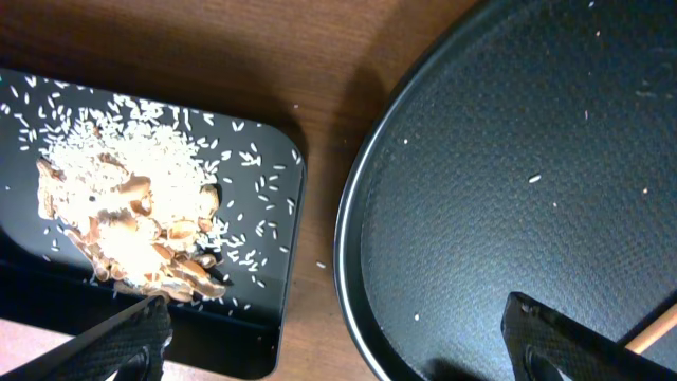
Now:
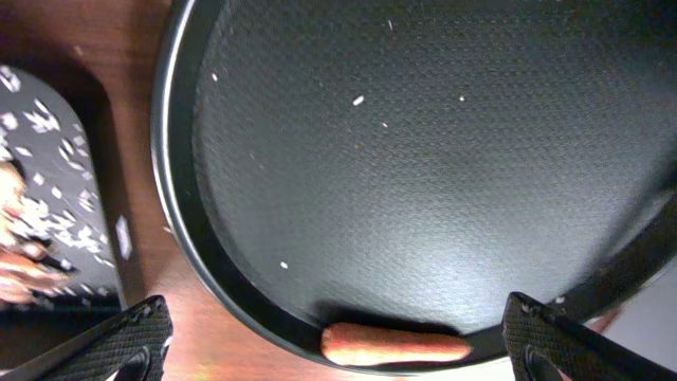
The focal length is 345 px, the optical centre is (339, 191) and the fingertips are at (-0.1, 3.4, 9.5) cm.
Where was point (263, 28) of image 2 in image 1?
[461, 105]
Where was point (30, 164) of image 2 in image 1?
[227, 190]
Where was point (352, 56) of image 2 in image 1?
[540, 139]
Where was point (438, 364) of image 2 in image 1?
out of view
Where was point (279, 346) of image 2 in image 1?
out of view
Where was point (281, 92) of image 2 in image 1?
[461, 161]
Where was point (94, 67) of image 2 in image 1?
[304, 122]
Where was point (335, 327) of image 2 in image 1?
out of view
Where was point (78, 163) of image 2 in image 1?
[266, 196]
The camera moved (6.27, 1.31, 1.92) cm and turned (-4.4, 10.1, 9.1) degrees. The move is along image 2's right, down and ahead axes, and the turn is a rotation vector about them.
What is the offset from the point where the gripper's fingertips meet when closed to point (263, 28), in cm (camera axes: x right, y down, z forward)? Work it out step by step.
Same point in image 1: (461, 105)
Lens distortion: small
Without the rotation = (461, 105) rotated by (4.4, -10.1, -9.1) degrees = (382, 67)
Shift in x = 382 - 263 = 119 px
Pixels from centre = 382 - 339 = 43 px
Depth = (focal length * move right - pixels from centre * move ahead) / shift = (345 * 6.27 - 43 * 1.92) / 119 = (2163.15 - 82.56) / 119 = 2080.59 / 119 = 17.5 cm
Right of the camera = (x - centre x) * depth / focal length = (263 - 339) * 17.5 / 345 = -3.9 cm
Down from the camera = (y - centre y) * depth / focal length = (28 - 191) * 17.5 / 345 = -8.3 cm
From the fingertips = (right, down, depth) - fingertips = (-3.9, -8.3, 17.5) - (-0.1, 3.4, 9.5) = (-3.8, -11.7, 8.0) cm
Between the fingers? no
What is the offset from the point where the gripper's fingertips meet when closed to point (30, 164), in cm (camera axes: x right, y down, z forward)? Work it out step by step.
Same point in image 1: (227, 190)
Lens distortion: small
Without the rotation = (227, 190) rotated by (4.4, -10.1, -9.1) degrees = (154, 187)
Shift in x = 154 - 30 = 124 px
Pixels from centre = 154 - 339 = -185 px
Depth = (focal length * move right - pixels from centre * move ahead) / shift = (345 * 6.27 - (-185) * 1.92) / 124 = (2163.15 - (-355.2)) / 124 = 2518.35 / 124 = 20.3 cm
Right of the camera ≈ -18.5 cm
Down from the camera ≈ -1.6 cm
From the fingertips = (right, down, depth) - fingertips = (-18.5, -1.6, 20.3) - (-0.1, 3.4, 9.5) = (-18.4, -5.0, 10.8) cm
Between the fingers? no
